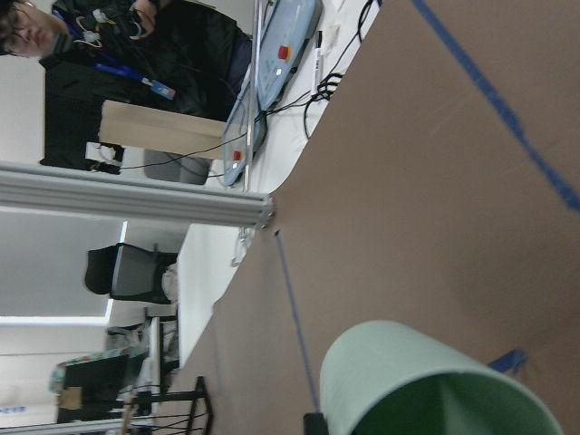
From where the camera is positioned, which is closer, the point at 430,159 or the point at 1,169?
the point at 430,159

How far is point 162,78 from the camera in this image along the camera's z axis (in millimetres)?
1606

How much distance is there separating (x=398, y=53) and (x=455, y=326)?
295mm

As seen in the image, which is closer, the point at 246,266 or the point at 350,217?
the point at 350,217

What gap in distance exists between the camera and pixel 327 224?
0.568 meters

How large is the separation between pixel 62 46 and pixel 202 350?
35.62 inches

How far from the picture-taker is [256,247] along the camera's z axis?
0.800 m

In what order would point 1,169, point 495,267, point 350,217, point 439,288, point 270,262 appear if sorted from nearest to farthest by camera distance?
point 495,267
point 439,288
point 350,217
point 1,169
point 270,262

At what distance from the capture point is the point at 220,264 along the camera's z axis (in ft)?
4.214

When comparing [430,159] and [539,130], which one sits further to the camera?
[430,159]

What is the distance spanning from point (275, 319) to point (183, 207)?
23.6 cm

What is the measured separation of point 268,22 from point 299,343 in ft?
2.516

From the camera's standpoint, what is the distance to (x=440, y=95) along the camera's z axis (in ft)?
1.305

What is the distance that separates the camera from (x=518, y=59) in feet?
1.061

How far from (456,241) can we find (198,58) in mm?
1499

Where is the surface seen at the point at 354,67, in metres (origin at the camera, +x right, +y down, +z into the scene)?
(0.082, -0.192, 0.541)

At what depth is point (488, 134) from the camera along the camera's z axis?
0.343 meters

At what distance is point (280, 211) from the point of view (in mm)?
716

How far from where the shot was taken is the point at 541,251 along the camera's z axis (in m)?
0.293

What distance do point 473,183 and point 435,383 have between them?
208 millimetres

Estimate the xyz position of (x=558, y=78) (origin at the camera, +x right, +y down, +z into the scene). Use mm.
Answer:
(188, -97, 293)

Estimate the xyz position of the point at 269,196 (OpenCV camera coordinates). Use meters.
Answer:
(-0.038, -0.036, 0.747)

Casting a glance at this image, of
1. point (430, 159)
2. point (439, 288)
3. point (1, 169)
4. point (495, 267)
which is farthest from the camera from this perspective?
point (1, 169)
